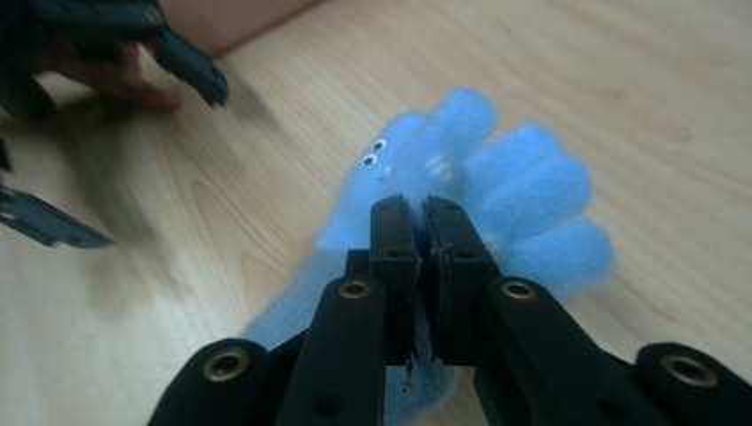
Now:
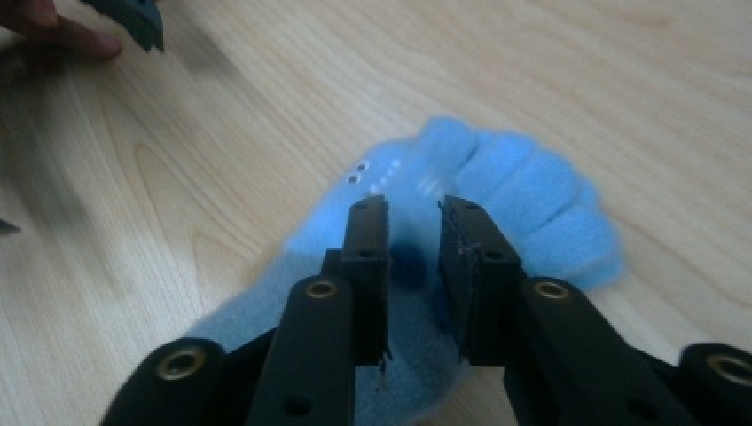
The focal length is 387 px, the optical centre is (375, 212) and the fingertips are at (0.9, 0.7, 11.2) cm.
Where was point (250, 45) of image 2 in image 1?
[286, 102]
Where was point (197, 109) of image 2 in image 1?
[243, 154]
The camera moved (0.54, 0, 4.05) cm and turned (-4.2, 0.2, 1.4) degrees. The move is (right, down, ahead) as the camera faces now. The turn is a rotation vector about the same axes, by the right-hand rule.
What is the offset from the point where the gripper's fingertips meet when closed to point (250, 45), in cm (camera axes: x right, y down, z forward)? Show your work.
In image 1: (286, 102)
Lens distortion: small
With the camera's turn undone = (286, 102) rotated by (4.2, -0.2, -1.4) degrees = (279, 73)
Shift in x = 279 - 250 = 29 px
Pixels from centre = 279 - 375 = -96 px
Depth = (focal length × move right - pixels from centre × move ahead) / shift = (387 × 0.54 - (-96) × 4.05) / 29 = (208.98 - (-388.8)) / 29 = 597.78 / 29 = 20.6 cm
Right of the camera = (x - centre x) × depth / focal length = (250 - 375) × 20.6 / 387 = -6.7 cm
Down from the camera = (y - centre y) × depth / focal length = (45 - 212) × 20.6 / 387 = -8.9 cm
Offset = (right, down, depth) - fingertips = (-6.7, -8.9, 20.6) - (0.9, 0.7, 11.2) = (-7.6, -9.6, 9.4) cm
Between the fingers? no
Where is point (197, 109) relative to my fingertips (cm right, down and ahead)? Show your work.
In image 1: (243, 154)
Lens distortion: small
With the camera's turn undone = (243, 154) rotated by (4.2, -0.2, -1.4) degrees = (238, 128)
Shift in x = 238 - 197 = 41 px
Pixels from centre = 238 - 375 = -137 px
Depth = (focal length × move right - pixels from centre × move ahead) / shift = (387 × 0.54 - (-137) × 4.05) / 41 = (208.98 - (-554.85)) / 41 = 763.83 / 41 = 18.6 cm
Right of the camera = (x - centre x) × depth / focal length = (197 - 375) × 18.6 / 387 = -8.6 cm
Down from the camera = (y - centre y) × depth / focal length = (109 - 212) × 18.6 / 387 = -5.0 cm
Offset = (right, down, depth) - fingertips = (-8.6, -5.0, 18.6) - (0.9, 0.7, 11.2) = (-9.5, -5.7, 7.4) cm
Between the fingers? no
